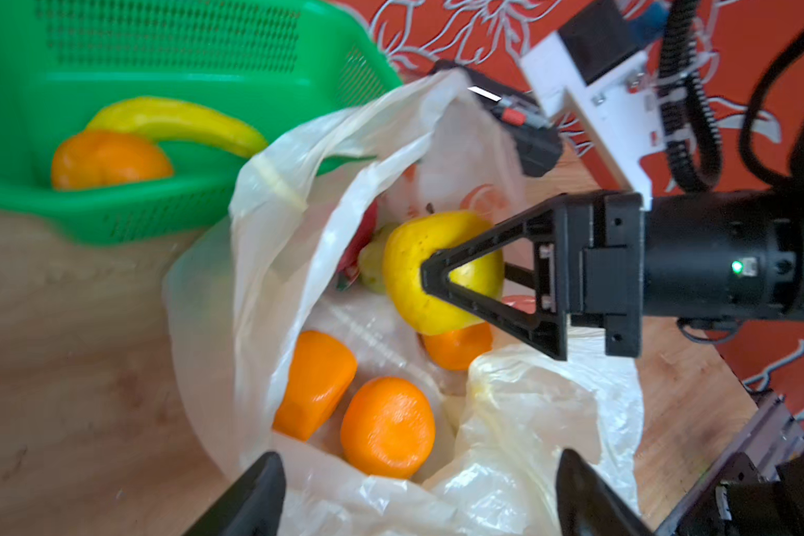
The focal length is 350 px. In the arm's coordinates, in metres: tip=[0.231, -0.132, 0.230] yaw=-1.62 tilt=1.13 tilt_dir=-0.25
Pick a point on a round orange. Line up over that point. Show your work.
Round orange: pixel (453, 348)
Where the gripper would land: (298, 516)
Gap right in the image ≈ 0.113 m
Gap up in the image ≈ 0.123 m
Image right, in the arm's axes = (cos(yaw), sin(yaw)) = (cos(-1.62), sin(-1.62)) = (-0.049, -0.999)
Image up, in the arm's axes = (-sin(yaw), cos(yaw)) = (0.999, -0.049)
Move = gap right × image right + gap up × image up = 0.113 × (-0.049, -0.999) + 0.123 × (0.999, -0.049) = (0.117, -0.119) m
New position = tip + move = (0.231, -0.132) + (0.117, -0.119) = (0.348, -0.251) m
Length of the move = √(0.117² + (-0.119)²) = 0.167 m
Lined up to begin with (within 0.02 m)? 0.167 ≥ 0.02, so no
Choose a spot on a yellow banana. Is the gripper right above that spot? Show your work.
Yellow banana: pixel (158, 118)
Where the gripper would land: (298, 516)
Gap right in the image ≈ -0.191 m
Gap up in the image ≈ 0.294 m
Image right, in the arm's axes = (cos(yaw), sin(yaw)) = (cos(-1.62), sin(-1.62)) = (-0.049, -0.999)
Image up, in the arm's axes = (-sin(yaw), cos(yaw)) = (0.999, -0.049)
Move = gap right × image right + gap up × image up = -0.191 × (-0.049, -0.999) + 0.294 × (0.999, -0.049) = (0.303, 0.176) m
New position = tip + move = (0.231, -0.132) + (0.303, 0.176) = (0.534, 0.044) m
Length of the move = √(0.303² + 0.176²) = 0.350 m
Lined up (within 0.02 m)? 0.350 ≥ 0.02, so no
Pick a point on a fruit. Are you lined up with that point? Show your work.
Fruit: pixel (103, 157)
Where the gripper would land: (298, 516)
Gap right in the image ≈ -0.186 m
Gap up in the image ≈ 0.199 m
Image right, in the arm's axes = (cos(yaw), sin(yaw)) = (cos(-1.62), sin(-1.62)) = (-0.049, -0.999)
Image up, in the arm's axes = (-sin(yaw), cos(yaw)) = (0.999, -0.049)
Move = gap right × image right + gap up × image up = -0.186 × (-0.049, -0.999) + 0.199 × (0.999, -0.049) = (0.208, 0.176) m
New position = tip + move = (0.231, -0.132) + (0.208, 0.176) = (0.439, 0.044) m
Length of the move = √(0.208² + 0.176²) = 0.272 m
Lined up (within 0.02 m)? 0.272 ≥ 0.02, so no
